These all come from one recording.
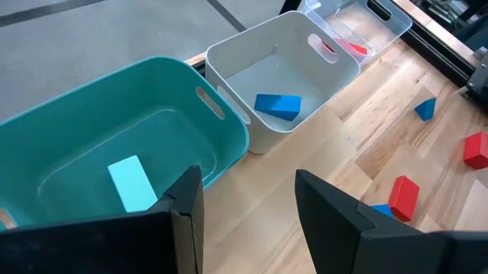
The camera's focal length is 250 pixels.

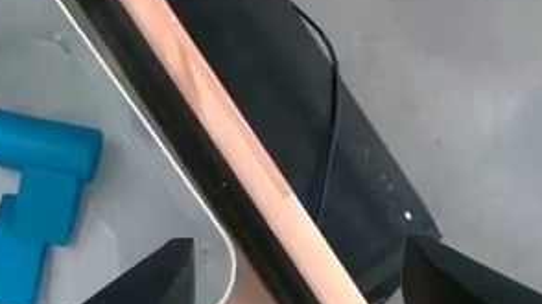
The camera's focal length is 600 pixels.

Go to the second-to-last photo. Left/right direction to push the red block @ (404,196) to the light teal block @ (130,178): left.
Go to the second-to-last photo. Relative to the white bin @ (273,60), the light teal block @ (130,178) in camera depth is closer.
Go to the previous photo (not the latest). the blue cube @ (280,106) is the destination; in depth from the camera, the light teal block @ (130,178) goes farther
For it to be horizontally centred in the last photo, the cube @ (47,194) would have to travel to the right.
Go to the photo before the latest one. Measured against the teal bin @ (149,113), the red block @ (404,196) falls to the right in the image.
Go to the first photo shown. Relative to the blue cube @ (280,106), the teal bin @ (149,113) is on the left in the image.
